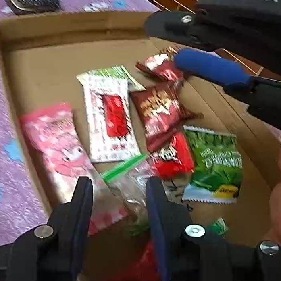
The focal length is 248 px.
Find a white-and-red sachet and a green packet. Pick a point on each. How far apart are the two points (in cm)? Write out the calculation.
White-and-red sachet: at (111, 122), depth: about 18.6 cm
Green packet: at (216, 166), depth: about 17.3 cm
Difference across the image: about 8.5 cm
Depth difference = 18.6 - 17.3 = 1.3 cm
Straight-line distance = sqrt(difference across the image^2 + depth difference^2) = sqrt(8.5^2 + 1.3^2) = 8.6 cm
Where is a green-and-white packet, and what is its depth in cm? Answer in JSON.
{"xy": [109, 74], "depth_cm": 21.6}
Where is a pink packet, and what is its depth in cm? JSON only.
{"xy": [57, 146], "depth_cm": 15.6}
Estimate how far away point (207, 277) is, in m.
0.056
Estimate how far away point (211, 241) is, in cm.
7.0
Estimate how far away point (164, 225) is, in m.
0.081
